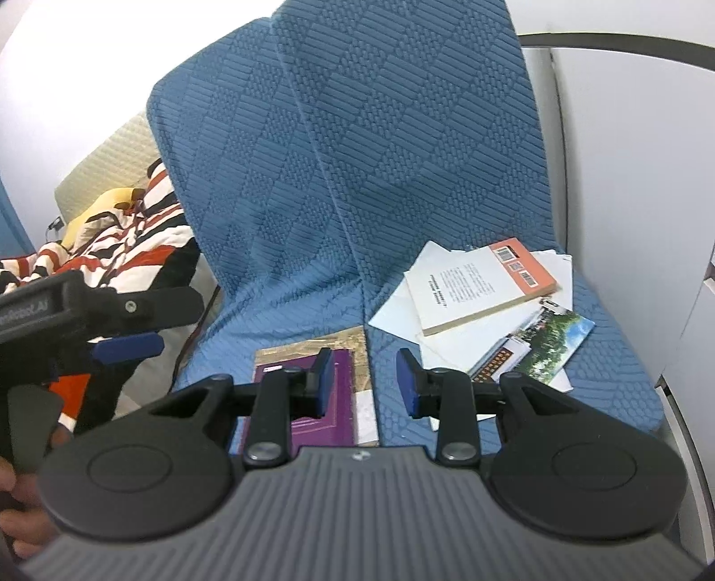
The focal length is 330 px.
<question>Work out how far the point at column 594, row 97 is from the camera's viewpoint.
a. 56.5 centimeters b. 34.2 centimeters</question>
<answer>b. 34.2 centimeters</answer>
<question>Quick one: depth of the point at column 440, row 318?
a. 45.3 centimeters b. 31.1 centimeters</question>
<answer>a. 45.3 centimeters</answer>
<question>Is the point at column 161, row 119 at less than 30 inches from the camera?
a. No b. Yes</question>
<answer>b. Yes</answer>
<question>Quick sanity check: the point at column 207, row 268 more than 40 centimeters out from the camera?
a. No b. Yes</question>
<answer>b. Yes</answer>
